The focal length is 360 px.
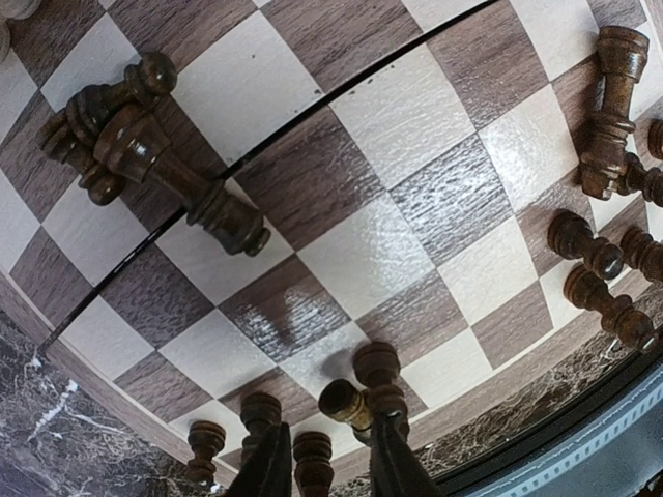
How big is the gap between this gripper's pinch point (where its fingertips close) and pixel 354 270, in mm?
50

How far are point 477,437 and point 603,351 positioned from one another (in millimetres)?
97

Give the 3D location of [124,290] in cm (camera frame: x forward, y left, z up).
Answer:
(10.1, 6.3, -1.3)

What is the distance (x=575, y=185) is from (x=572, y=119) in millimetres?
22

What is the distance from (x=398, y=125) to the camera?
8.7 cm

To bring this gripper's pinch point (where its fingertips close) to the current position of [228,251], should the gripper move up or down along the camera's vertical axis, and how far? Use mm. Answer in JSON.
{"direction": "up", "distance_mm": 54}

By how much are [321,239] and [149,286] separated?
5.5 cm

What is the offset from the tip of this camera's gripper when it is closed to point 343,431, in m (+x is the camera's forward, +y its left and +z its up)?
(0.042, -0.006, -0.021)

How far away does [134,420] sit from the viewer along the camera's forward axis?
0.126 m

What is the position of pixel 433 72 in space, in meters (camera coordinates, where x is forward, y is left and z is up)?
(0.081, -0.029, 0.046)

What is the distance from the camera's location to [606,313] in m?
0.092

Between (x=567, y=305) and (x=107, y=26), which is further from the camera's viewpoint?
(x=567, y=305)

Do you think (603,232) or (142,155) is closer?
(142,155)

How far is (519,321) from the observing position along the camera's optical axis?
4.63 inches

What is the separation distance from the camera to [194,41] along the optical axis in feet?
0.244

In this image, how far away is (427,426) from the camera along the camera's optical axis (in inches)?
5.43

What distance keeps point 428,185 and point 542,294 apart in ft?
0.214

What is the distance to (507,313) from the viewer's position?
0.115m

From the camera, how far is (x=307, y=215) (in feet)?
0.313

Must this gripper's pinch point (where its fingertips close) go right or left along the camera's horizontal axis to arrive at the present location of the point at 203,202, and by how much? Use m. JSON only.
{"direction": "left", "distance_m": 0.030}

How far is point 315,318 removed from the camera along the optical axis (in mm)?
109

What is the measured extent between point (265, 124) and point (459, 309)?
0.084m

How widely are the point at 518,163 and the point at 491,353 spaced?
0.073 meters

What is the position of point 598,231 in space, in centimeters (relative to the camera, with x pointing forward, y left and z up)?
(10.5, -10.2, 0.7)

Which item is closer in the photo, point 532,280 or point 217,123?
point 217,123
